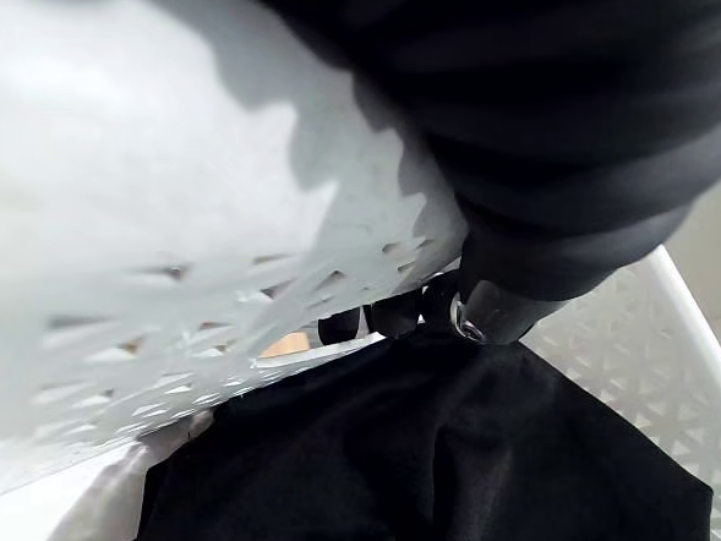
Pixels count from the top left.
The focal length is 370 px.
<question>If you stretched a string from the spot at pixel x=633, y=191 straight to the spot at pixel x=214, y=109, how long would it be?</question>
<answer>2.2 inches</answer>
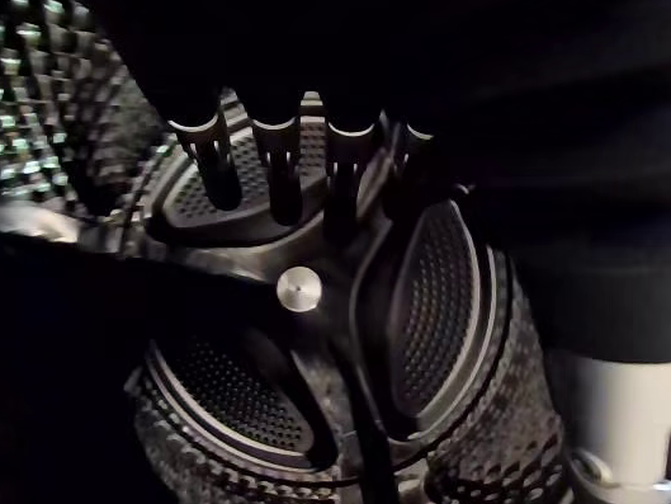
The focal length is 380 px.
<question>If you stretched a string from the spot at pixel x=154, y=154 straight to the drum located at x=438, y=310, how long would it be?</question>
<answer>17.8 inches</answer>
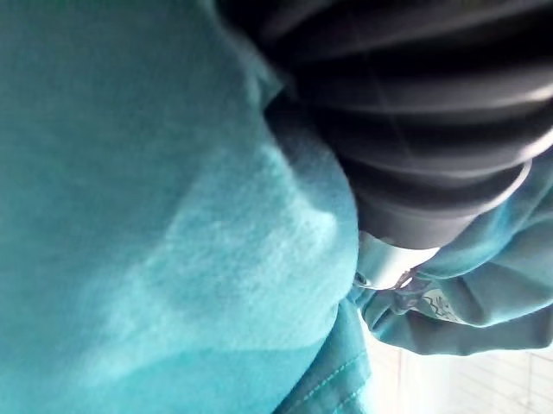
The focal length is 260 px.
<question>If you stretched a string from the cloth located at x=129, y=215 straight to the spot at pixel x=441, y=96, how long would it be?</question>
<answer>2.6 inches</answer>
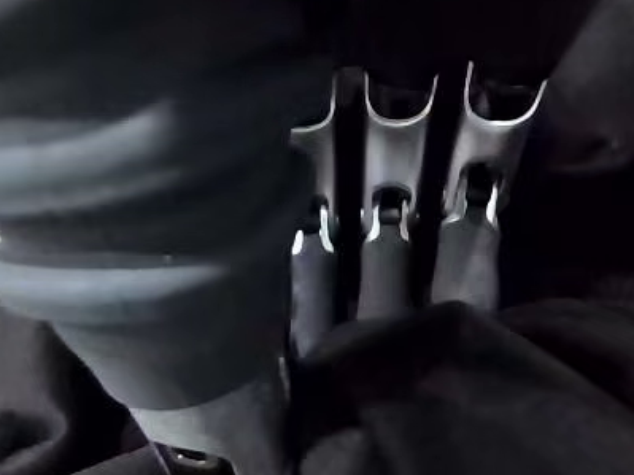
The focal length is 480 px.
<question>If you stretched a string from the spot at pixel x=108, y=315 straight to the spot at pixel x=266, y=223, how long would it be?</question>
<answer>0.9 inches</answer>
